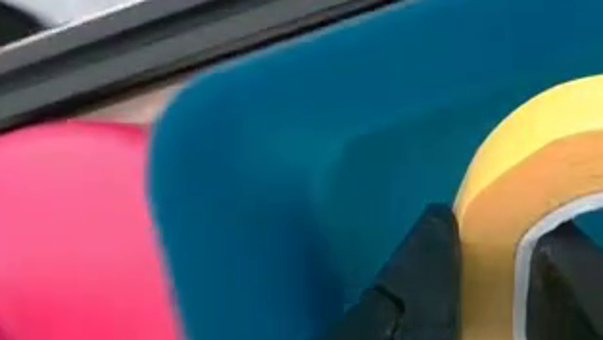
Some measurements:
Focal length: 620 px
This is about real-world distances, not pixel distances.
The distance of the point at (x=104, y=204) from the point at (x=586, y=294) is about 12.5 centimeters.
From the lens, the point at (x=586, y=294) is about 6.8 centimeters away.
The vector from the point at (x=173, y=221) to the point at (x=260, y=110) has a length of 3.1 centimeters.
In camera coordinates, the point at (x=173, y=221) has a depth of 12.5 centimeters.
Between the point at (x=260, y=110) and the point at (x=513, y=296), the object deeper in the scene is the point at (x=260, y=110).
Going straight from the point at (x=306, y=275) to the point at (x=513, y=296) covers 7.5 centimeters.
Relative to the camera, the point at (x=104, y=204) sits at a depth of 16.5 centimeters.
